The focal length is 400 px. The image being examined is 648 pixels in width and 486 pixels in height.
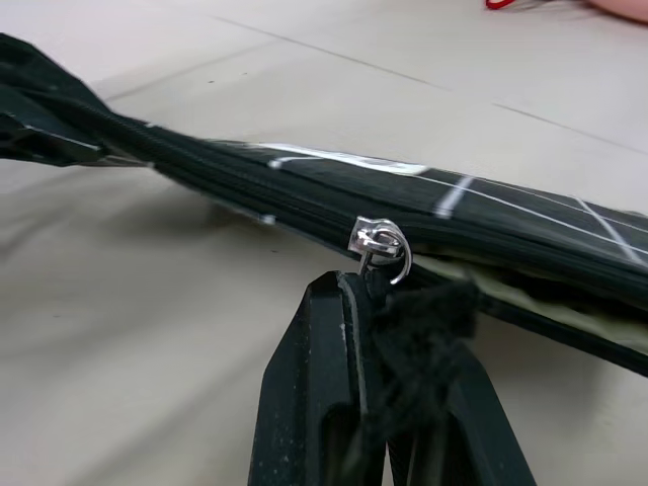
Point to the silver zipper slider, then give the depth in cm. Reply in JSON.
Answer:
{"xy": [377, 242], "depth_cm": 8.5}

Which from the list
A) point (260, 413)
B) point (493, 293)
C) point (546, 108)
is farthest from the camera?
point (546, 108)

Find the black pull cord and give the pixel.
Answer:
(430,309)

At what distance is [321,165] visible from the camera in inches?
4.37

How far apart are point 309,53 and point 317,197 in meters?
0.292

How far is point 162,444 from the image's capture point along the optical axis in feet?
0.418

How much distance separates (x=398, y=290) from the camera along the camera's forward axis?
0.084 m

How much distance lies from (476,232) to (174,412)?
0.373ft

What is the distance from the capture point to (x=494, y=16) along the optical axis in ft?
1.303

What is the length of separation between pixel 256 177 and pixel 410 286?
0.160 feet

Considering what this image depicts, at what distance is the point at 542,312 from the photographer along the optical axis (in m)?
0.081

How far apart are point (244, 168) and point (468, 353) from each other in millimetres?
72

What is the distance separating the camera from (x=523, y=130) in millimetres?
252

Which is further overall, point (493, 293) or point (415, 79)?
point (415, 79)

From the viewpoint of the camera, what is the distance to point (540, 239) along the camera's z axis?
3.20 inches

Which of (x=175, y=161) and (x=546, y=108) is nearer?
(x=175, y=161)

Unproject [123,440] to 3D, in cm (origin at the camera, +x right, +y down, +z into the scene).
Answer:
(-6.4, 6.5, 12.9)

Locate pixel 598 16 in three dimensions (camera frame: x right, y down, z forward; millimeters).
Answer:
(276, -222, 385)

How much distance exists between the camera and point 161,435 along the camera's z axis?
0.129 meters
